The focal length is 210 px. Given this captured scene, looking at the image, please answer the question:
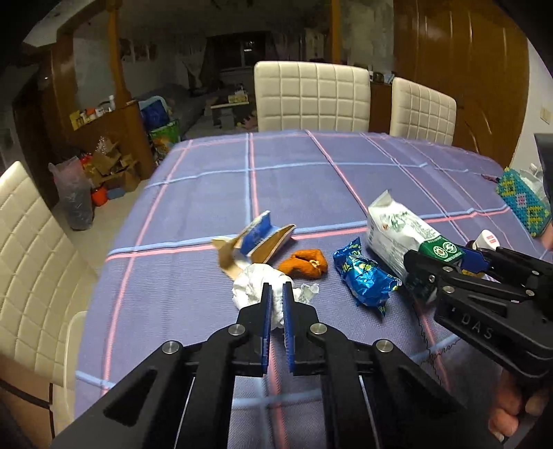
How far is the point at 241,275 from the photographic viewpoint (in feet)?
0.51

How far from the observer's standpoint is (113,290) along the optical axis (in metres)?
0.19

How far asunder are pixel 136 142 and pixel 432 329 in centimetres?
242.6

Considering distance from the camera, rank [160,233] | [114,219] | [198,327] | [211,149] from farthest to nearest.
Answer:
[114,219], [211,149], [160,233], [198,327]

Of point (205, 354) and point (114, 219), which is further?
point (114, 219)

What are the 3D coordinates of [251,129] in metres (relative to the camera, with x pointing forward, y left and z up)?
(2.814, 0.366, 1.531)

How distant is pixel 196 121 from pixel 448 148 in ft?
13.27

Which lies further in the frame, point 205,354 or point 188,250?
point 188,250

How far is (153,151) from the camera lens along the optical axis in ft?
6.91

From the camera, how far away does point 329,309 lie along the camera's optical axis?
0.18 meters

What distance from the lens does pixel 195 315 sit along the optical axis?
0.18 meters

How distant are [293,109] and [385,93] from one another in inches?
64.68

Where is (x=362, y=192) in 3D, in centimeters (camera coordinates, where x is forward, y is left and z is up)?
(30.7, -13.4, 6.4)

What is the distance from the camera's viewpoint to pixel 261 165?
1.216 feet

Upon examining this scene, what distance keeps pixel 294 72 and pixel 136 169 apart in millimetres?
2046

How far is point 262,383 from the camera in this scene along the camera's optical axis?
13.4 centimetres

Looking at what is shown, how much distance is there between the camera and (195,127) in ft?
10.36

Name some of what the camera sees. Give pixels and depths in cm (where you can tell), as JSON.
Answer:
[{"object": "crumpled white tissue", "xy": [253, 284], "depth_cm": 14.0}, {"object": "orange peel", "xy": [306, 264], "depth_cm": 19.4}, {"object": "purple checked tablecloth", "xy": [294, 180], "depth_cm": 33.1}, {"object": "torn blue-and-brown box", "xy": [257, 243]}, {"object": "blue foil wrapper", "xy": [364, 276], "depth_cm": 16.6}, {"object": "beaded pouch", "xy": [522, 203]}]
